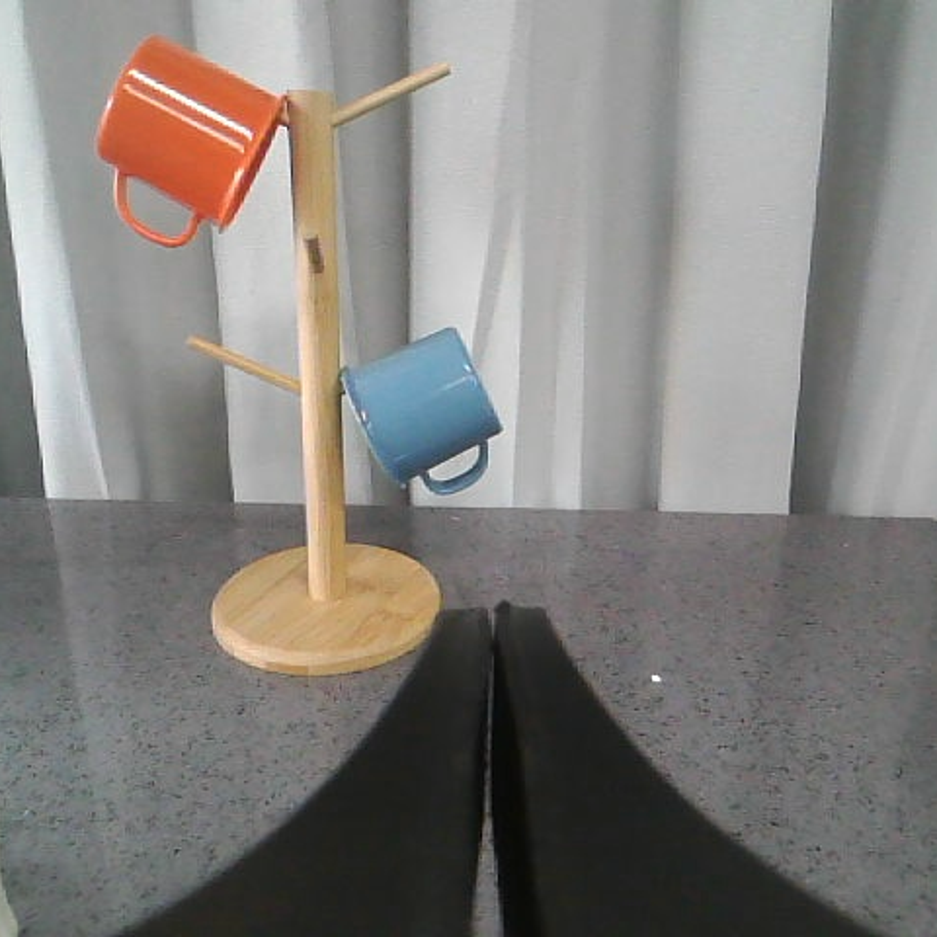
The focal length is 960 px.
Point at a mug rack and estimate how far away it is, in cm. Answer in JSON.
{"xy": [323, 606], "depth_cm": 55.4}
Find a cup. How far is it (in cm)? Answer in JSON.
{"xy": [188, 127], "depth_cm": 43.4}
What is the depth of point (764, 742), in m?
0.468
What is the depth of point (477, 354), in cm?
66.2
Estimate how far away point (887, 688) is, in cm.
51.4
